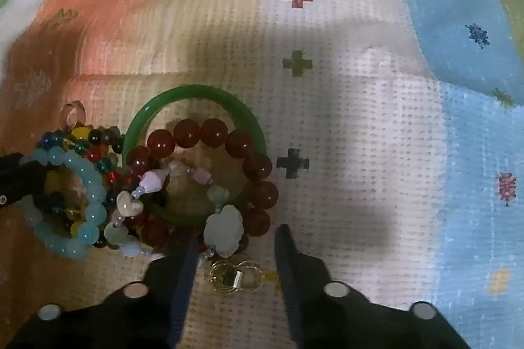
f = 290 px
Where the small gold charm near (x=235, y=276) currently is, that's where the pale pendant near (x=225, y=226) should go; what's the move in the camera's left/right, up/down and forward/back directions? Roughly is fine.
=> right 4 mm / down 26 mm / forward 7 mm
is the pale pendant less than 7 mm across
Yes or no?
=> no
